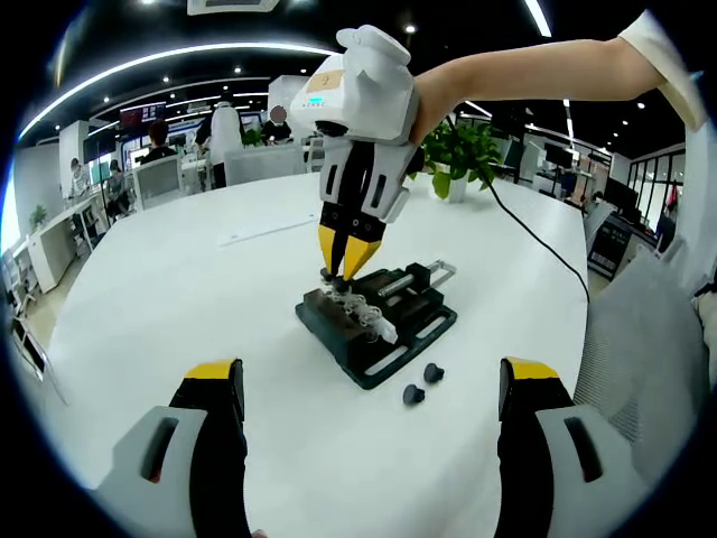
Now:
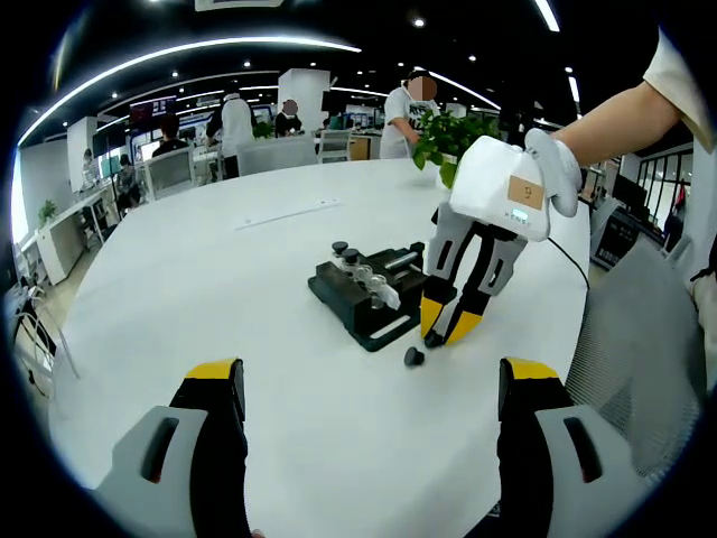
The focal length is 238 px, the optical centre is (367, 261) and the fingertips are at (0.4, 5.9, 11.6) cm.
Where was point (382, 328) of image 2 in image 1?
[378, 362]
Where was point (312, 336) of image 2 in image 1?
[301, 371]
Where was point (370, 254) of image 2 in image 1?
[361, 277]
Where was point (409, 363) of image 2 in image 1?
[408, 401]
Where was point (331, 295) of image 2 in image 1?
[320, 326]
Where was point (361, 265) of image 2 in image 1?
[353, 294]
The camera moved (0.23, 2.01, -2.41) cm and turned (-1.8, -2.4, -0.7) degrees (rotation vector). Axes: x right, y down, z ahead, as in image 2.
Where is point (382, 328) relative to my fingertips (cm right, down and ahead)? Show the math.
In image 1: (378, 362)
Lens distortion: too large to triangulate
Depth ~ 24.2 cm
Right of the camera ~ 1.6 cm
Down from the camera ~ 7.1 cm
Offset = (right, down, depth) - fingertips = (1.6, 7.1, 24.2) - (0.4, 5.9, 11.6) = (1.2, 1.2, 12.6) cm
Between the fingers? no
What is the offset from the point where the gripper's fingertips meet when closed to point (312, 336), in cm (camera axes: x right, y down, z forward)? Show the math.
In image 1: (301, 371)
Lens distortion: too large to triangulate
Depth ~ 23.0 cm
Right of the camera ~ -5.6 cm
Down from the camera ~ 7.7 cm
Offset = (right, down, depth) - fingertips = (-5.6, 7.7, 23.0) - (0.4, 5.9, 11.6) = (-6.0, 1.8, 11.4) cm
Between the fingers? no
